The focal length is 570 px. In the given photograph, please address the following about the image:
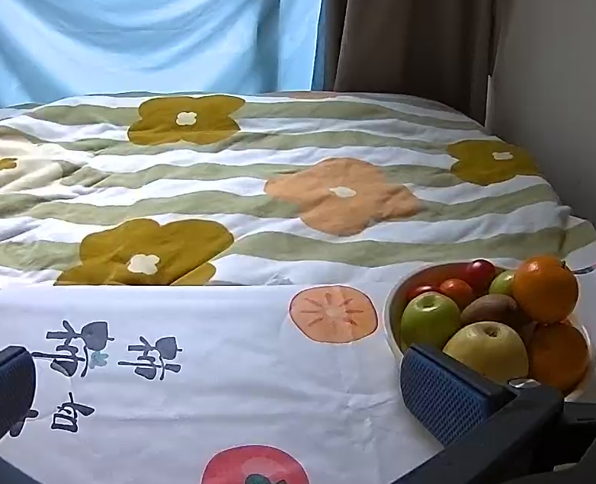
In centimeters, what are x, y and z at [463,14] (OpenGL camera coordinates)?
(51.0, 66.3, -154.9)

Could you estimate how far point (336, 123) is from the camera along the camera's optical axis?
132.7 cm

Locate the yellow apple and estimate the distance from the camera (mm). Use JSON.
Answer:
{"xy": [487, 350], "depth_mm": 404}

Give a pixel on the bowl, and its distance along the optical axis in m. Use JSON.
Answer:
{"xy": [584, 377], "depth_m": 0.422}

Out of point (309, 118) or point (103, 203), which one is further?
point (309, 118)

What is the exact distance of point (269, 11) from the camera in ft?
5.385

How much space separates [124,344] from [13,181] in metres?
0.741

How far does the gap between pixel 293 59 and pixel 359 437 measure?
1.515 meters

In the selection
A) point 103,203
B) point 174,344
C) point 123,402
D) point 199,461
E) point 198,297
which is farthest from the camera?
point 103,203

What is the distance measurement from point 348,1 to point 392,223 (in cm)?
80.6

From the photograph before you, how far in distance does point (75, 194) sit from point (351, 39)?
92.9cm

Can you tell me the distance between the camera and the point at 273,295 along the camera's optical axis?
54.5 centimetres

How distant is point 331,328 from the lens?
0.510m

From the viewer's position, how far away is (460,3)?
1533 millimetres

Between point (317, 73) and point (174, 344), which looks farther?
point (317, 73)

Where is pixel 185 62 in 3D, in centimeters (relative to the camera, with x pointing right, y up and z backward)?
(-33.7, 55.0, -166.2)

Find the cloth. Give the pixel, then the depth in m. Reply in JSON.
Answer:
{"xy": [152, 402], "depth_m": 0.422}

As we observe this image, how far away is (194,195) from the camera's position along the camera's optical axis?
3.404 ft

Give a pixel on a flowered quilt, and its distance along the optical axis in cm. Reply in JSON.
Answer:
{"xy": [152, 181], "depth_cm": 108.8}

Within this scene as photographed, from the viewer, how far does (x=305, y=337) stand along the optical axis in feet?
1.639

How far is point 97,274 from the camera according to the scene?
2.797 ft
